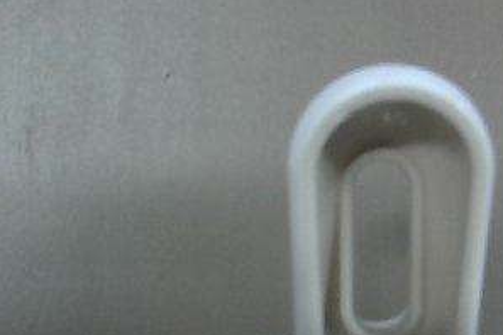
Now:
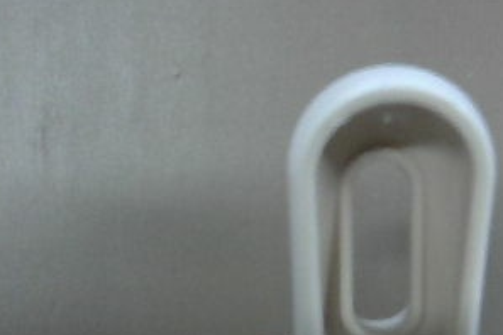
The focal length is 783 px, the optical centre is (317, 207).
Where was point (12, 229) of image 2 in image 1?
out of view
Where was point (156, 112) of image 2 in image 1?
[146, 113]
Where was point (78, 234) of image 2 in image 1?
[65, 239]
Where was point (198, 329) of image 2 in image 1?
out of view
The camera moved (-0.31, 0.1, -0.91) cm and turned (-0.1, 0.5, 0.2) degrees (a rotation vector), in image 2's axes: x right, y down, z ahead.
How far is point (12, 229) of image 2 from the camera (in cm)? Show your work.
Match in image 1: out of view, so can't triangulate
Depth ≈ 22.8 cm
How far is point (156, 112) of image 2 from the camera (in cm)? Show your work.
Match in image 1: (146, 113)
Lens distortion: small
With the camera's turn undone = (146, 113) rotated by (0.1, -0.5, -0.2) degrees = (138, 112)
Shift in x = 138 - 156 = -18 px
Pixels from centre = 138 - 317 = -179 px
Depth = (focal length * move right - pixels from centre * move ahead) / shift = (783 * (-0.31) - (-179) * (-0.91)) / (-18) = (-242.73 - 162.89) / (-18) = -405.62 / (-18) = 22.5 cm
